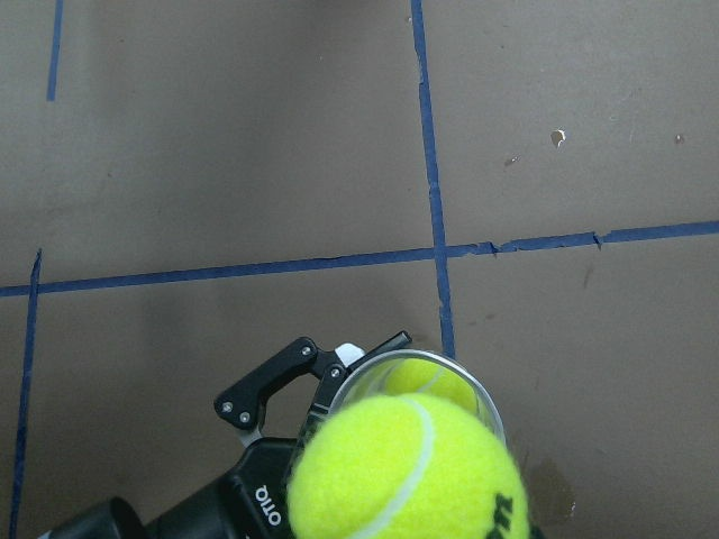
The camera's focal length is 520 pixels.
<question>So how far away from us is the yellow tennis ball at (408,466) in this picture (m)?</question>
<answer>0.144 m.</answer>
